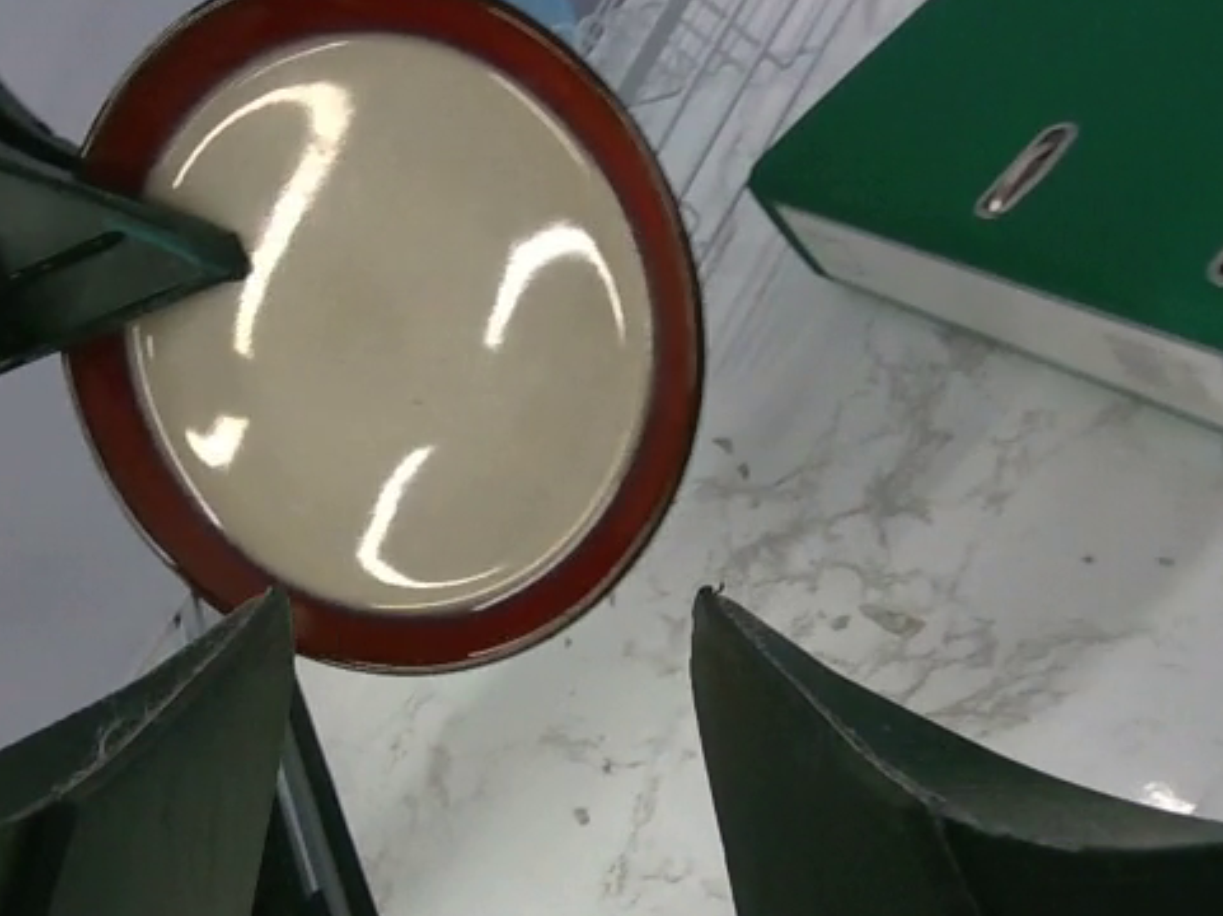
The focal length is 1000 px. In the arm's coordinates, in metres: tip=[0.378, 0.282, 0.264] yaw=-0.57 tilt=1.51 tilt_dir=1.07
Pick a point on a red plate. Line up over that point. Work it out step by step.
Red plate: pixel (314, 3)
Spot straight below the gripper: (1088, 886)
Error right in the image: about -0.040 m
Error up in the image: about 0.185 m
Image right, in the arm's axes = (cos(yaw), sin(yaw)) = (cos(-0.57), sin(-0.57)) = (0.842, -0.540)
Image up, in the arm's axes = (-sin(yaw), cos(yaw)) = (0.540, 0.842)
Move = error right * image right + error up * image up = -0.040 * (0.842, -0.540) + 0.185 * (0.540, 0.842) = (0.066, 0.177) m
New position = tip + move = (0.378, 0.282) + (0.066, 0.177) = (0.444, 0.459) m
Distance to move = sqrt(0.066^2 + 0.177^2) = 0.189 m
Already lined up (within 0.02 m)? 0.189 >= 0.02, so no
